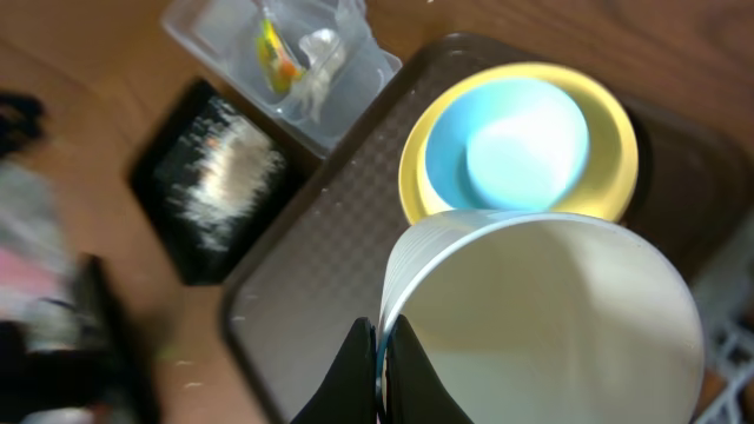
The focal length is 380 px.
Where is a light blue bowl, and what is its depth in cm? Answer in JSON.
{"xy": [509, 136], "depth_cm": 32.6}
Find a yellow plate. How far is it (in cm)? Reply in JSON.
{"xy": [597, 198], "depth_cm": 28.6}
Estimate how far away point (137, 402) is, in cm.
42.6
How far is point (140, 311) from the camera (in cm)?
49.6
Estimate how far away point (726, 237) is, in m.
0.24
